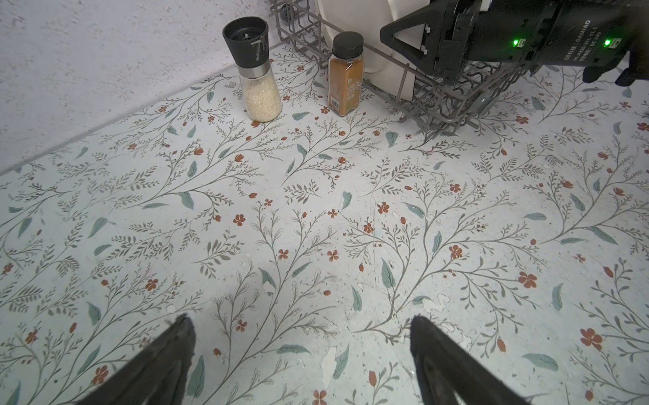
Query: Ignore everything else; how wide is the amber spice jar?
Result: 0.051 meters
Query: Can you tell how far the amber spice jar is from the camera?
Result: 0.322 meters
